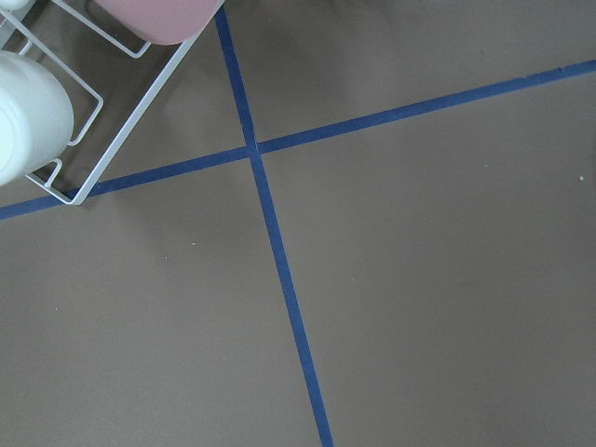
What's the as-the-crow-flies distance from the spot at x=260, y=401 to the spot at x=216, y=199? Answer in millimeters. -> about 174 millimeters
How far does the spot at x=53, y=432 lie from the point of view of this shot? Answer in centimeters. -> about 36.3 centimeters
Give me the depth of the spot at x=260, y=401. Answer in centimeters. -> about 36.5 centimeters
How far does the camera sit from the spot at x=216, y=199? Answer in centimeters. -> about 36.0 centimeters
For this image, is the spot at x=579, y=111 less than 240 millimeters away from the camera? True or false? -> false
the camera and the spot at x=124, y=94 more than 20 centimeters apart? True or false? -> true
